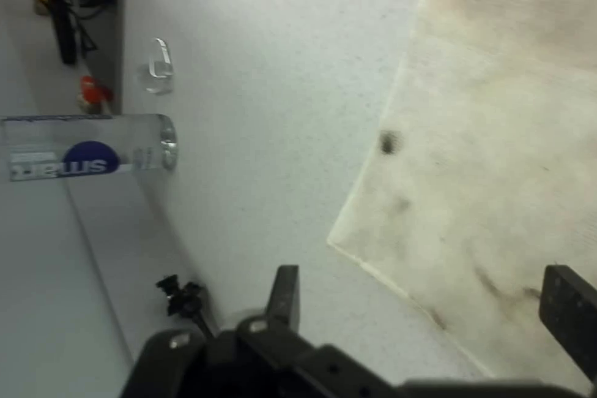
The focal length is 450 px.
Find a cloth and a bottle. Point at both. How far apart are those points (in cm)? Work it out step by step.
Cloth: pixel (542, 164), depth ≈ 20.8 cm
Bottle: pixel (10, 149), depth ≈ 48.7 cm
Gap across the image ≈ 45.0 cm
Depth gap = 48.7 - 20.8 = 27.9 cm
Total distance = √(gap across the image² + depth gap²) = √(45.0² + 27.9²) = 52.9 cm
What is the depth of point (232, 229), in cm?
49.3
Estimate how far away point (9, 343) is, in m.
0.511
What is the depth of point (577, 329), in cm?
13.6
